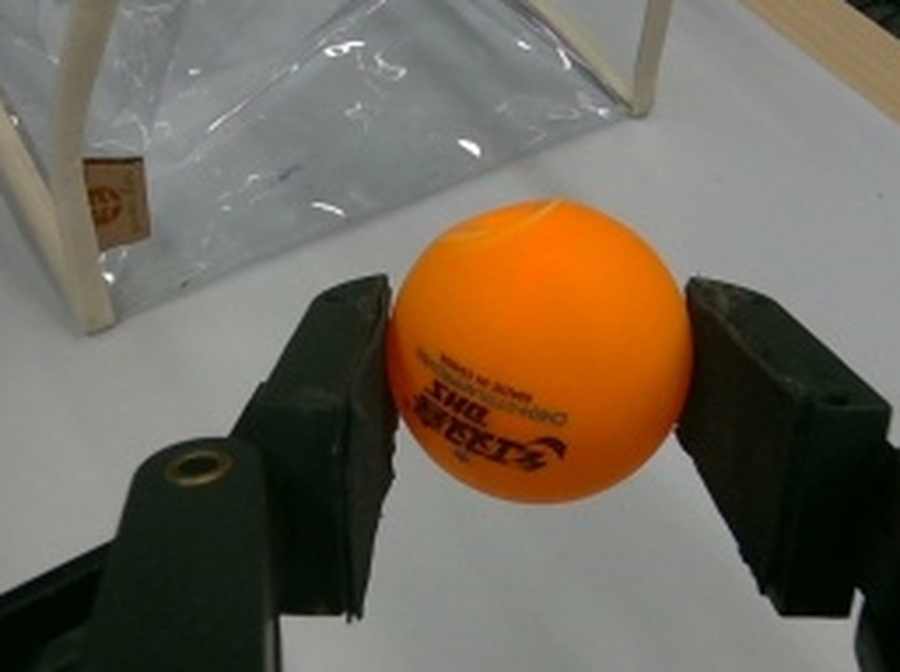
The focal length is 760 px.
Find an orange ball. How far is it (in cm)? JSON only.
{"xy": [541, 351], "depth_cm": 7.3}
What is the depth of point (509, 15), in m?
0.380
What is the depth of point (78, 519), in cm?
21.6
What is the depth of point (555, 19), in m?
0.373
